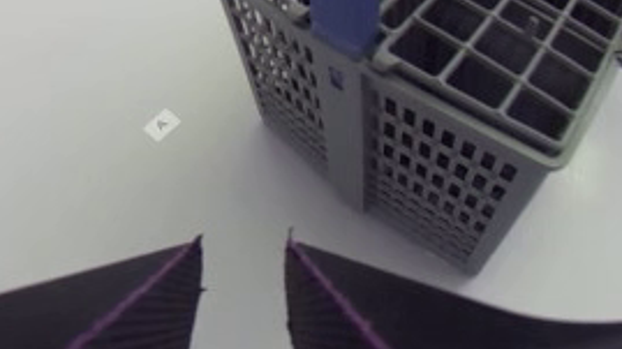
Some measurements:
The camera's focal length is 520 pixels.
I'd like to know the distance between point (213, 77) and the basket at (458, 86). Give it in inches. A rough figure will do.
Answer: Roughly 7 inches
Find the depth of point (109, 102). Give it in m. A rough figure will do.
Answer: Roughly 0.30 metres
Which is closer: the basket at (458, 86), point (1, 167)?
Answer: The basket at (458, 86)
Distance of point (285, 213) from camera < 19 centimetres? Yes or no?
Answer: No
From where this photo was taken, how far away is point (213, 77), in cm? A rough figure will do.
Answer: Roughly 30 centimetres
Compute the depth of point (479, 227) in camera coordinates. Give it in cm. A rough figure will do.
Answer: Roughly 19 centimetres
